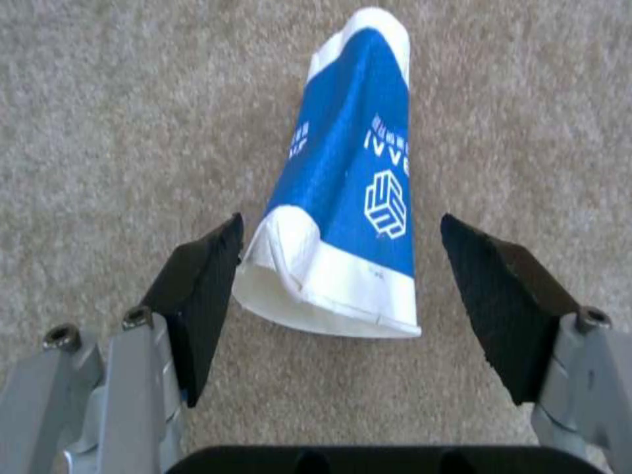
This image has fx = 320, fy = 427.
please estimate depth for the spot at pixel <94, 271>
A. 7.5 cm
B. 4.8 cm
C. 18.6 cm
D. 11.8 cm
C. 18.6 cm
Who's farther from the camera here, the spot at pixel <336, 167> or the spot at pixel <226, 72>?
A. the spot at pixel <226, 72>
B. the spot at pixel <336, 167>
A. the spot at pixel <226, 72>
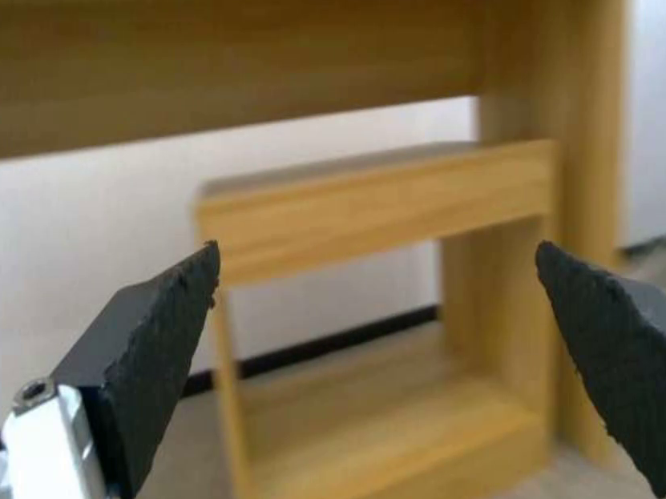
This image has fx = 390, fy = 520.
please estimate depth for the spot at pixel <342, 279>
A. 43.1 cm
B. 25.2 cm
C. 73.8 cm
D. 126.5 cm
D. 126.5 cm
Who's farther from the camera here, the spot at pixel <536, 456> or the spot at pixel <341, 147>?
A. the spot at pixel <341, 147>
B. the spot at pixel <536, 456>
A. the spot at pixel <341, 147>
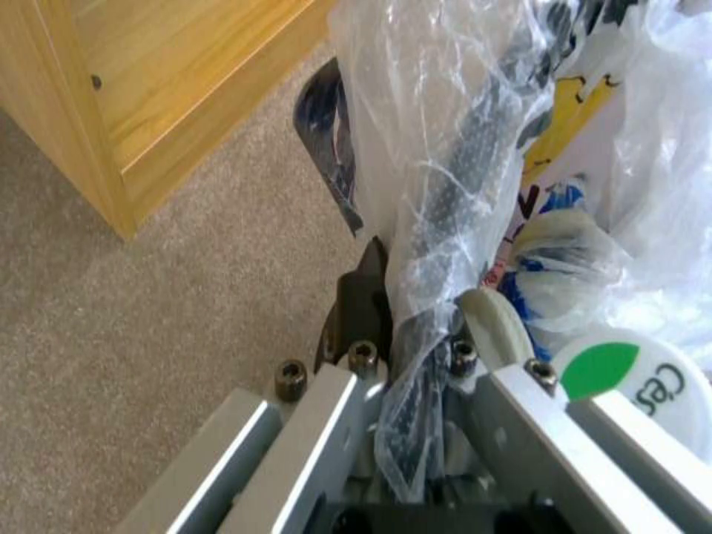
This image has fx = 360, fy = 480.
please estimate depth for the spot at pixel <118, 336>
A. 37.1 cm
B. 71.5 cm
A. 37.1 cm
